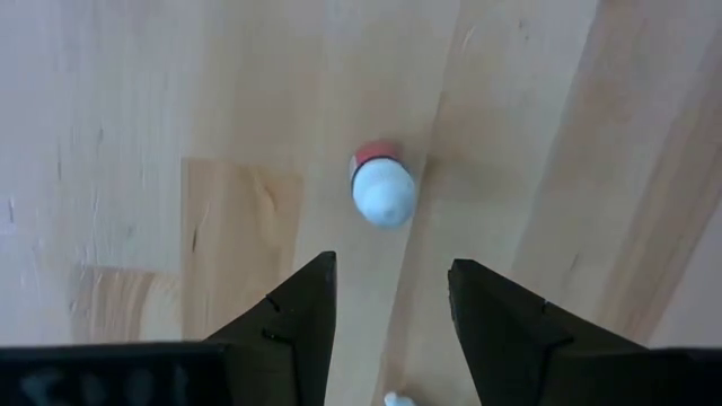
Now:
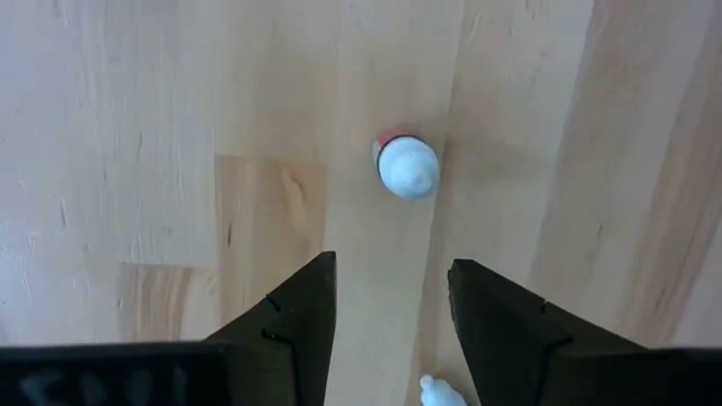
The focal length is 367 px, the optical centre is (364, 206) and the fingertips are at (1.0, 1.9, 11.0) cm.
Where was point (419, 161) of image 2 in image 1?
[393, 189]
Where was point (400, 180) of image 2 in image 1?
[373, 208]
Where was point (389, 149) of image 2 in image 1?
[365, 170]
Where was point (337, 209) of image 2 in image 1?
[311, 221]
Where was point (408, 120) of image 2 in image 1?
[391, 133]
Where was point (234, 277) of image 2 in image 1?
[197, 284]
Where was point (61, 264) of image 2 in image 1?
[8, 263]
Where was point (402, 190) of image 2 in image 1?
[374, 218]
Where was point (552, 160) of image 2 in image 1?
[535, 183]
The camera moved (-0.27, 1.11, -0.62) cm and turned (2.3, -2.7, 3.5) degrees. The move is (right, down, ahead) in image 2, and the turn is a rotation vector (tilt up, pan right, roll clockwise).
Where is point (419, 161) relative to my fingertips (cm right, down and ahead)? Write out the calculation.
In image 1: (393, 189)
Lens distortion: small
Corrected for the turn = (393, 189) rotated by (-2.3, 2.7, -3.5) degrees = (410, 201)
Disparity in y = 201 - 161 = 40 px
Pixels from centre = 201 - 206 = -5 px
Depth = (focal length * move down - pixels from centre * move ahead) / disparity = (367 * 1.11 - (-5) * (-0.62)) / 40 = (407.37 - 3.1) / 40 = 404.27 / 40 = 10.1 cm
Right of the camera = (x - centre x) * depth / focal length = (419 - 364) * 10.1 / 367 = 1.5 cm
Down from the camera = (y - centre y) * depth / focal length = (161 - 206) * 10.1 / 367 = -1.2 cm
From the fingertips = (right, down, depth) - fingertips = (1.5, -1.2, 10.1) - (1.0, 1.9, 11.0) = (0.5, -3.1, -0.9) cm
Between the fingers? no
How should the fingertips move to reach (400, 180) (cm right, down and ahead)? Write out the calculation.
In image 1: (373, 208)
Lens distortion: small
Corrected for the turn = (373, 208) rotated by (-2.3, 2.7, -3.5) degrees = (391, 222)
Disparity in y = 222 - 180 = 42 px
Pixels from centre = 222 - 206 = 16 px
Depth = (focal length * move down - pixels from centre * move ahead) / disparity = (367 * 1.11 - 16 * (-0.62)) / 42 = (407.37 - (-9.92)) / 42 = 417.29 / 42 = 9.9 cm
Right of the camera = (x - centre x) * depth / focal length = (400 - 364) * 9.9 / 367 = 1.0 cm
Down from the camera = (y - centre y) * depth / focal length = (180 - 206) * 9.9 / 367 = -0.7 cm
From the fingertips = (right, down, depth) - fingertips = (1.0, -0.7, 9.9) - (1.0, 1.9, 11.0) = (0.0, -2.6, -1.1) cm
Between the fingers? no
